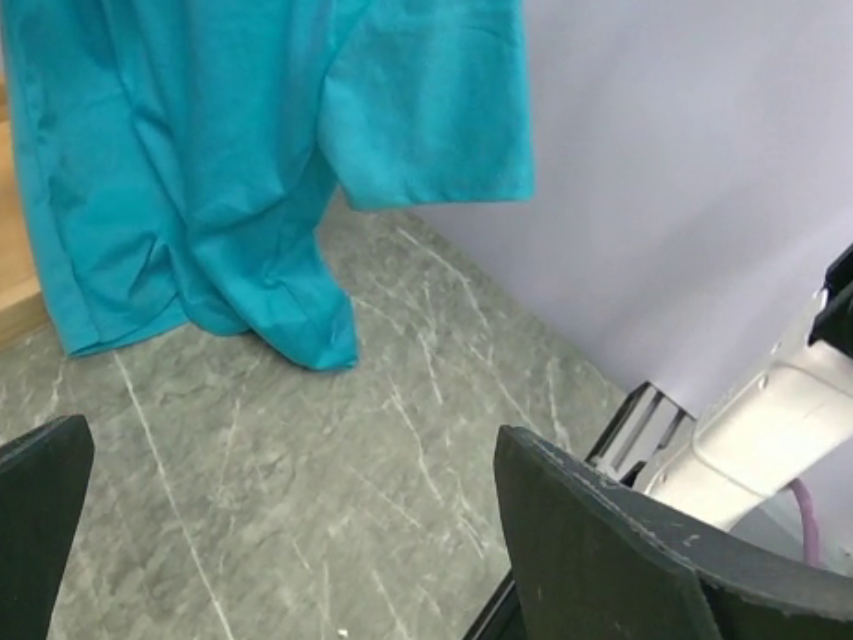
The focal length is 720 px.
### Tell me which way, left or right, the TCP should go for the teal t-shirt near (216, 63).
left

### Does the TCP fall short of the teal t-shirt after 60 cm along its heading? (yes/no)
no

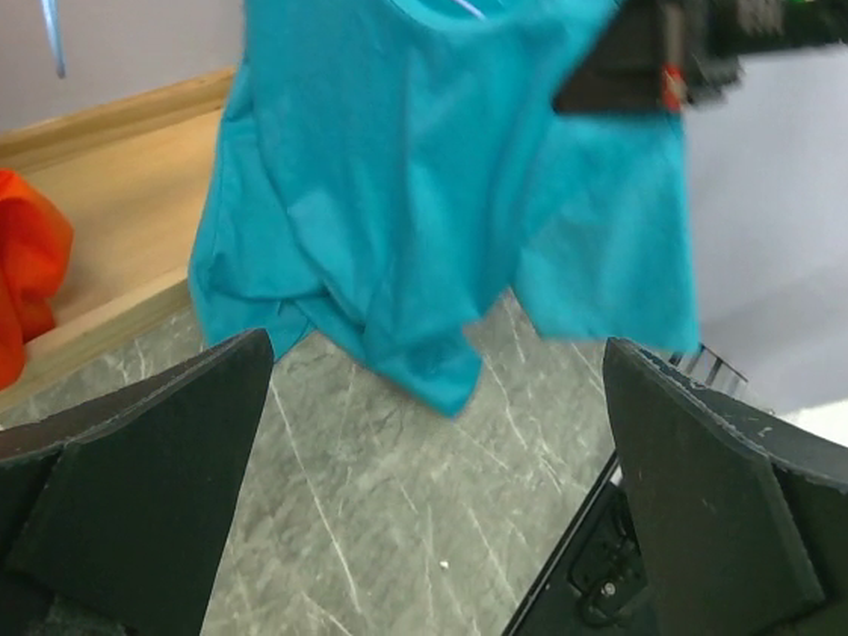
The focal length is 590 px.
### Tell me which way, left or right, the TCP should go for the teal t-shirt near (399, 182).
left

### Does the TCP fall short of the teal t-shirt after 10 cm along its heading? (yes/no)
yes

